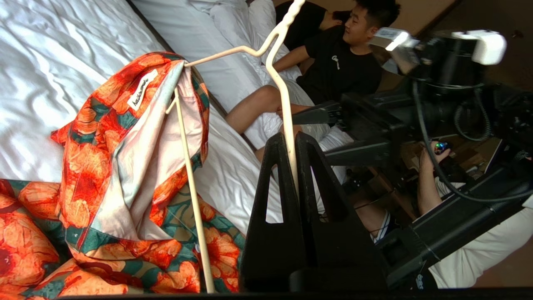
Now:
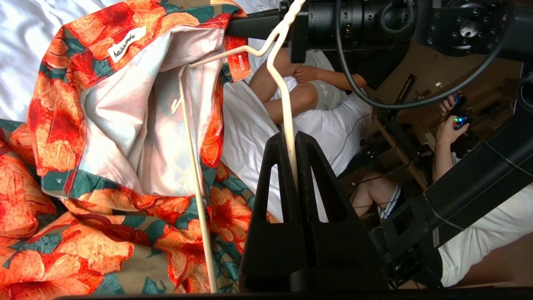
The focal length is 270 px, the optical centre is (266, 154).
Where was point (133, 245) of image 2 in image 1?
[127, 287]
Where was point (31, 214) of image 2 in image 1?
[38, 264]
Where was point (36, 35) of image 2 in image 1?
[42, 103]
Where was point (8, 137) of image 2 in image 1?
[17, 195]
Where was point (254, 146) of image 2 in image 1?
[239, 185]
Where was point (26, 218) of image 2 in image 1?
[33, 268]
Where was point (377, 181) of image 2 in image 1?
[365, 208]
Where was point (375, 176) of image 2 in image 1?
[363, 203]
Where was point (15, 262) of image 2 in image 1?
out of view
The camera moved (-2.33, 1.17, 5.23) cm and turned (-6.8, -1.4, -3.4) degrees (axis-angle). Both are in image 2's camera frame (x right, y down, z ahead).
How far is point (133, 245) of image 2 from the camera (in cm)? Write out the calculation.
Match in image 1: (127, 287)
Lens distortion: small
With the camera's turn undone = (127, 287) rotated by (6.8, 1.4, 3.4) degrees = (135, 240)
Shift in y = 240 - 245 = -5 px, too small to triangulate
Estimated depth ≈ 25.0 cm
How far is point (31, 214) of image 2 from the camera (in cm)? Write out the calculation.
Match in image 1: (38, 264)
Lens distortion: small
With the camera's turn undone = (38, 264) rotated by (6.8, 1.4, 3.4) degrees = (52, 214)
Shift in x = 52 - 31 = 21 px
Pixels from centre = 52 - 266 = -214 px
Depth = (focal length * move right - pixels from centre * move ahead) / shift = (270 * (-2.33) - (-214) * 5.23) / 21 = (-629.1 - (-1119.22)) / 21 = 490.12 / 21 = 23.3 cm
